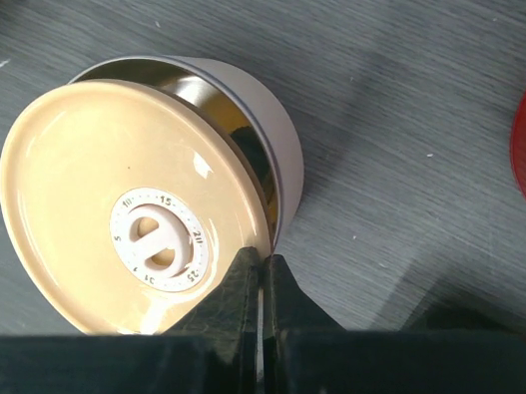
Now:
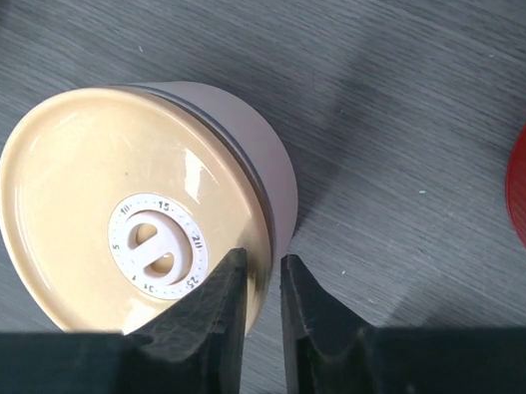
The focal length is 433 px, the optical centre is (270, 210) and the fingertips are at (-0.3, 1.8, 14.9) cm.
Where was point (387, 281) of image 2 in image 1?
[397, 245]
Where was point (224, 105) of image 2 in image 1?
[235, 80]
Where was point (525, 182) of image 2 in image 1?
out of view
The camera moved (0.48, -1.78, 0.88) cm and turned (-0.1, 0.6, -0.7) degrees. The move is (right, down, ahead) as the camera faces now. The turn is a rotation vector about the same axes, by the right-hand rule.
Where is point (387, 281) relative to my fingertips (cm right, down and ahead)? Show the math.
Match in image 1: (397, 245)
Lens distortion: small
With the camera's turn undone = (397, 245) rotated by (0.1, -0.6, 0.7) degrees = (392, 246)
Disparity in y = 246 - 281 = -35 px
Pixels from centre = 246 - 210 = 36 px
Depth = (focal length · move down - pixels from centre · move ahead) / disparity = (433 · (-1.78) - 36 · 0.88) / (-35) = (-770.74 - 31.68) / (-35) = -802.42 / (-35) = 22.9 cm
Right of the camera = (x - centre x) · depth / focal length = (387 - 270) · 22.9 / 433 = 6.2 cm
Down from the camera = (y - centre y) · depth / focal length = (281 - 210) · 22.9 / 433 = 3.8 cm
From the fingertips = (right, down, depth) - fingertips = (6.2, 3.8, 22.9) - (-0.3, 1.8, 14.9) = (6.5, 2.0, 8.0) cm
Would the fingertips close on that exact spot? no
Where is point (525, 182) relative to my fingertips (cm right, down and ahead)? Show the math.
Match in image 1: out of view, so can't triangulate
Depth by eye ≈ 16.8 cm
Right of the camera = (x - centre x) · depth / focal length = (525 - 270) · 16.8 / 433 = 9.9 cm
Down from the camera = (y - centre y) · depth / focal length = (182 - 210) · 16.8 / 433 = -1.1 cm
From the fingertips = (right, down, depth) - fingertips = (9.9, -1.1, 16.8) - (-0.3, 1.8, 14.9) = (10.2, -2.9, 1.9) cm
Would the fingertips close on that exact spot? no
